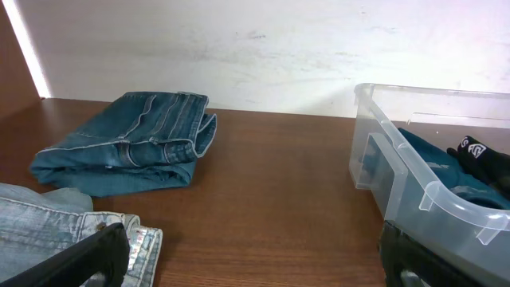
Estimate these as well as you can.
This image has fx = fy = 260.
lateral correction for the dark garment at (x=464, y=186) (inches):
right by 9.7
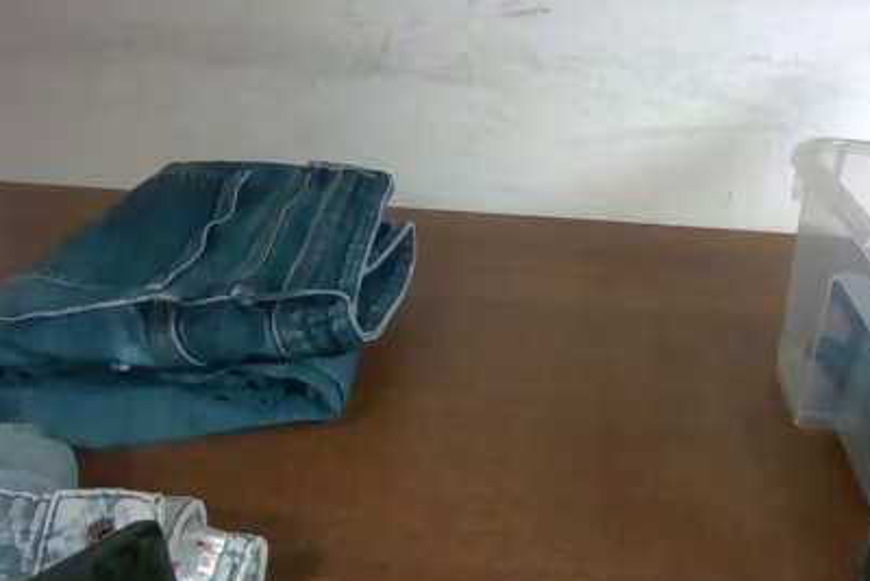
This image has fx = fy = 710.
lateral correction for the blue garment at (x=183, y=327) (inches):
left by 6.6
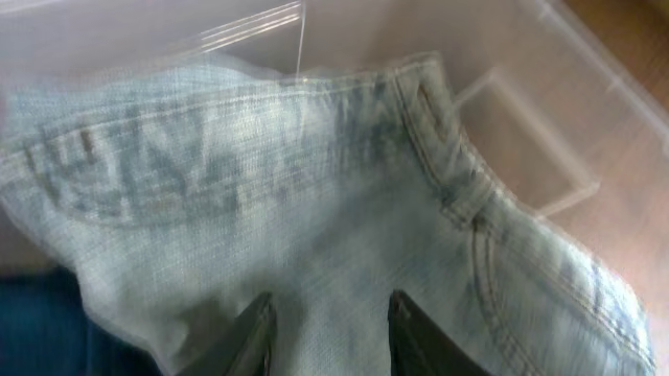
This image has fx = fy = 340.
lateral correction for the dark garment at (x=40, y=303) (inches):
left by 4.5
